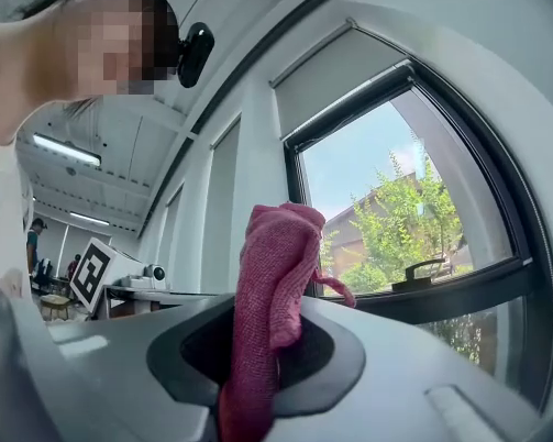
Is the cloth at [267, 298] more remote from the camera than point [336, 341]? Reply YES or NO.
YES
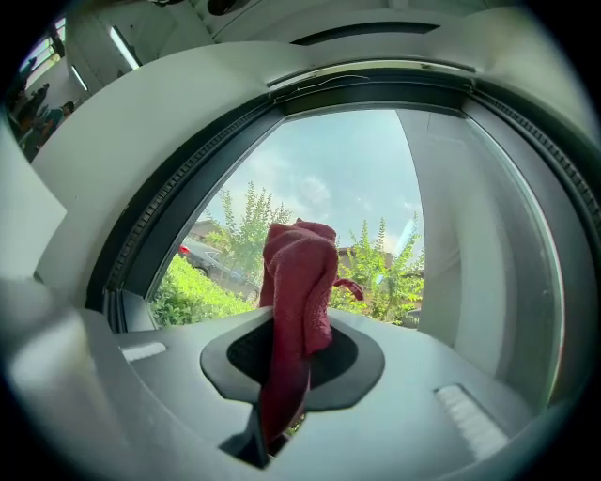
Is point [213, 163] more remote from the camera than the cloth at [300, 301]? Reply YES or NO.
YES
